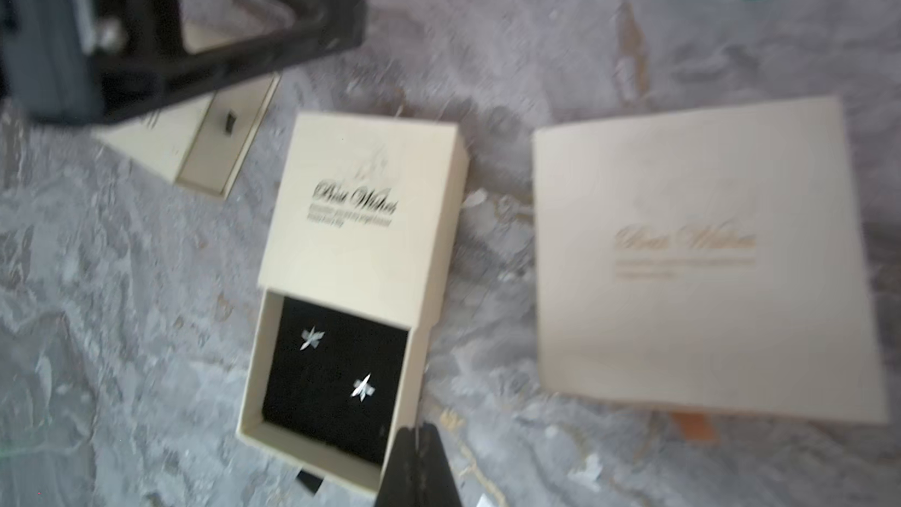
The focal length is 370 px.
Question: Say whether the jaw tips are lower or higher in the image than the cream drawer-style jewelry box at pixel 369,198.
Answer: lower

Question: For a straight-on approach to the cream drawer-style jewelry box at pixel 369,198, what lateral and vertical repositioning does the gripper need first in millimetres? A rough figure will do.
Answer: 23 left and 32 up

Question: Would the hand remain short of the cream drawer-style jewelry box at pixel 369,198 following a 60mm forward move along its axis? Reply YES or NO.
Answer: YES

